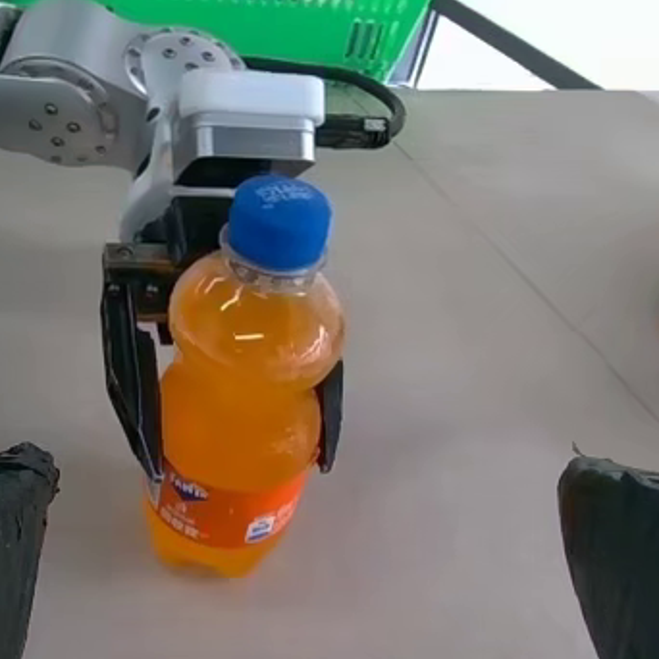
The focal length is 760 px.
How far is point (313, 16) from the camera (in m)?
0.631
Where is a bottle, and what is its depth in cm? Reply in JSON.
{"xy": [255, 316], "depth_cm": 21.6}
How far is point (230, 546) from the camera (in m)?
0.268
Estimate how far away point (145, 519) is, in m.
0.288
